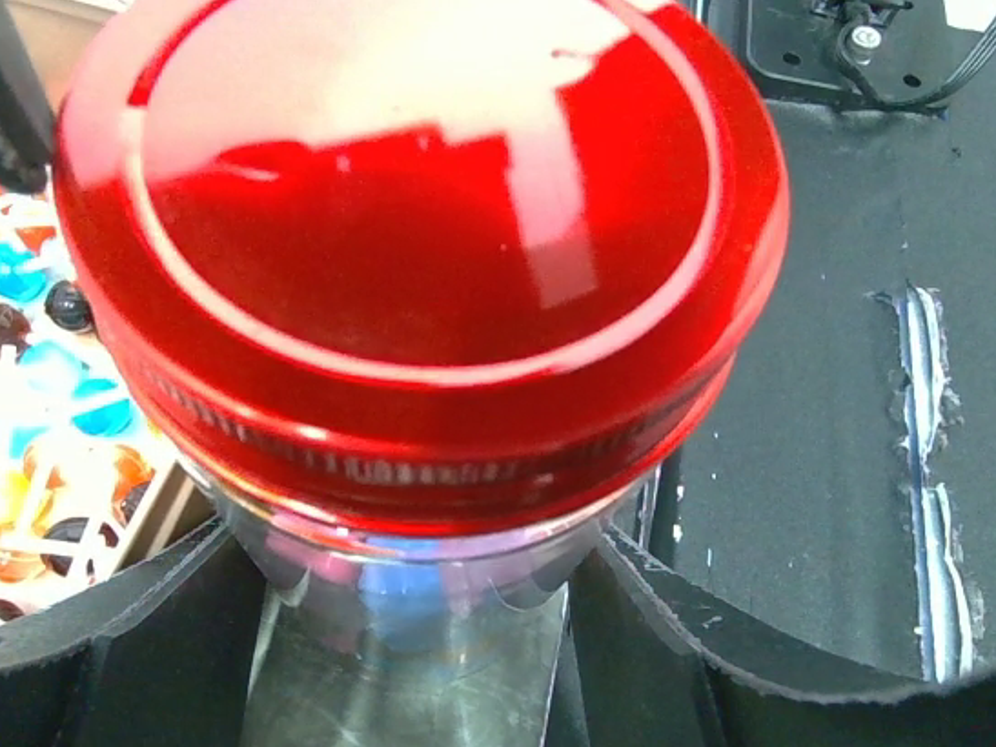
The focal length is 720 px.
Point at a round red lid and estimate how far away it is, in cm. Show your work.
Location: (430, 259)
Edge pixels: (77, 265), (778, 265)
Size in the image = 778 - 77 = 701 px
Actual size ≈ 5.8 cm
Depth = focal length × actual size / size in the image = 720 × 5.8 / 701 = 6.0 cm
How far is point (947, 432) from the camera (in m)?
0.187
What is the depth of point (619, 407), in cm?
5.5
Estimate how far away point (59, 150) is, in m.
0.060
